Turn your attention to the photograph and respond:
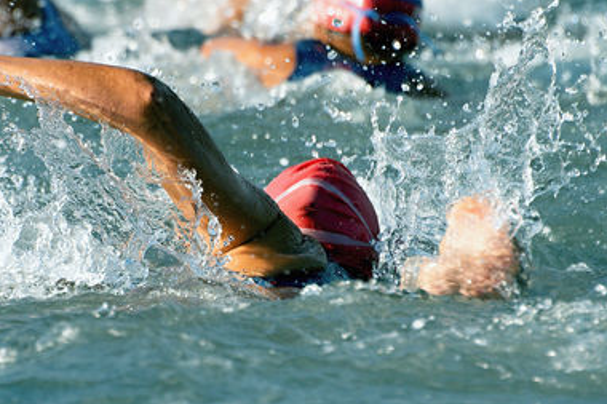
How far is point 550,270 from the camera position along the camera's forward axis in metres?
9.35

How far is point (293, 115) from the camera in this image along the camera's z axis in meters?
13.1

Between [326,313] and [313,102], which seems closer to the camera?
[326,313]

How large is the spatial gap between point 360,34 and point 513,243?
4.42 metres

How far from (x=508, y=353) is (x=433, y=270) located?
827 millimetres

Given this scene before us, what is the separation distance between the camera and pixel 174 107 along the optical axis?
750 centimetres

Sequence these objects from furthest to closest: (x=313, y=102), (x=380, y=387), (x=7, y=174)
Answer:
(x=313, y=102), (x=7, y=174), (x=380, y=387)

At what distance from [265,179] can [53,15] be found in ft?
7.69

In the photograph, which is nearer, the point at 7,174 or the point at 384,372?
the point at 384,372

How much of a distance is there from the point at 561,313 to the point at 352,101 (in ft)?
17.7

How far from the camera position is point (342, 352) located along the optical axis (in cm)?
770

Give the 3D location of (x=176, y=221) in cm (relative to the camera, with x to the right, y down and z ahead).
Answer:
(-36, 6, 837)

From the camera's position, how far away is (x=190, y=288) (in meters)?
8.41

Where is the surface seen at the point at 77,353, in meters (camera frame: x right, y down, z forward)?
(-0.59, 0.40, 7.59)

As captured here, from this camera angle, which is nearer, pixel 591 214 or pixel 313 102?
pixel 591 214

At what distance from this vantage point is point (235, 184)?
26.0ft

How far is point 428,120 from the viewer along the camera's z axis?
43.2 feet

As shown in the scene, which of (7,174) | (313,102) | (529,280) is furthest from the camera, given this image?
(313,102)

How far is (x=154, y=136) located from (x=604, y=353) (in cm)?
132

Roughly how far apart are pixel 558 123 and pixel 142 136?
4.58 metres

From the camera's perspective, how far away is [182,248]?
8.59 metres

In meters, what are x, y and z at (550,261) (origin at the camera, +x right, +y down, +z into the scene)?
(0.82, 0.20, 9.81)

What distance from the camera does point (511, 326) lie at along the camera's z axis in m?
7.98
